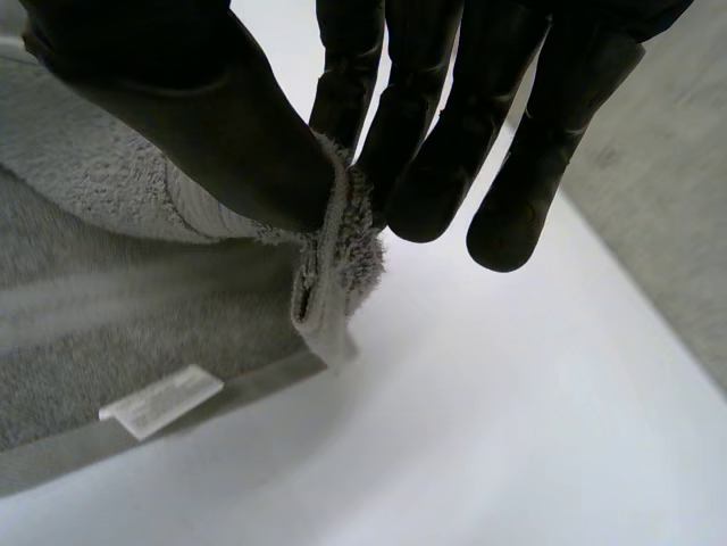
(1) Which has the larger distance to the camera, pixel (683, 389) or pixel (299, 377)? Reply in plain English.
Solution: Between pixel (299, 377) and pixel (683, 389), the one that lies farther from the camera is pixel (683, 389).
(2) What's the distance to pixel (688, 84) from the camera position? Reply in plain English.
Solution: The range from the camera to pixel (688, 84) is 19.5 inches.
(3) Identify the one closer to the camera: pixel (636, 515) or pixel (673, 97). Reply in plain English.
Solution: Of the two, pixel (636, 515) and pixel (673, 97), the one nearest the camera is pixel (636, 515).
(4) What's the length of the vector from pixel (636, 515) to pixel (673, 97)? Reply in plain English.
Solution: Pixel (636, 515) and pixel (673, 97) are 17.6 inches apart.
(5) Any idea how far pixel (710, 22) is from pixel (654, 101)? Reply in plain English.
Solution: The 3D distance between pixel (710, 22) and pixel (654, 101) comes to 3.4 inches.
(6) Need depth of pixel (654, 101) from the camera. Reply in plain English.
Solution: From the lens, pixel (654, 101) is about 20.6 inches away.
